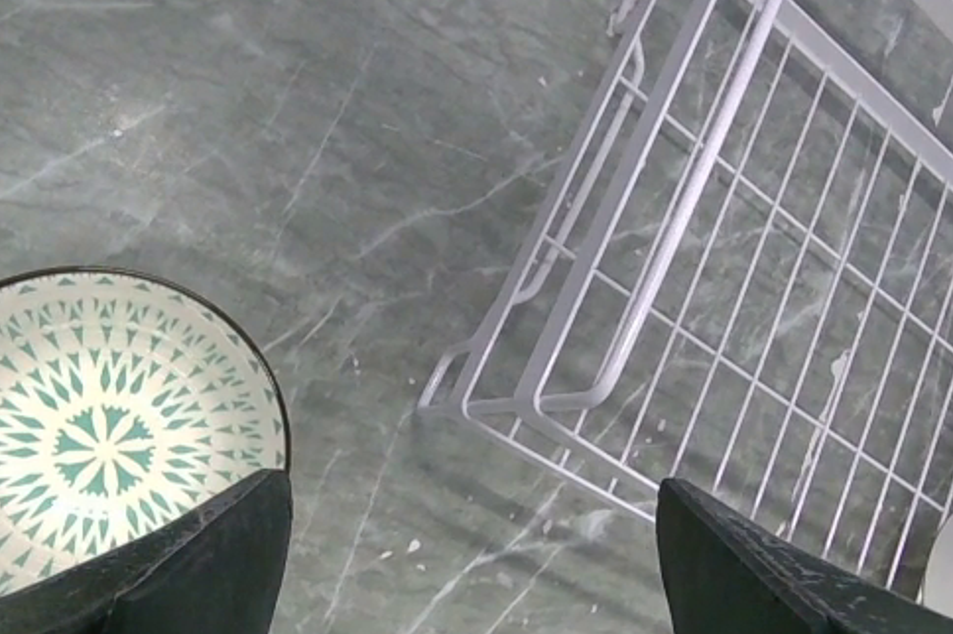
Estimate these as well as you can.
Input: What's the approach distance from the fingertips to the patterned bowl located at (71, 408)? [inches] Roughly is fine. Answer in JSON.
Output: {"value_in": 3}
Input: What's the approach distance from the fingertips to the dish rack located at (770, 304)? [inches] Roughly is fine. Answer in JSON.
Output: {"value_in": 9}
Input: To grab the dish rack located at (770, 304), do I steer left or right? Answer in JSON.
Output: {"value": "right"}
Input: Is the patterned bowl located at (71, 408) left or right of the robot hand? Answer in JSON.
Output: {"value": "left"}
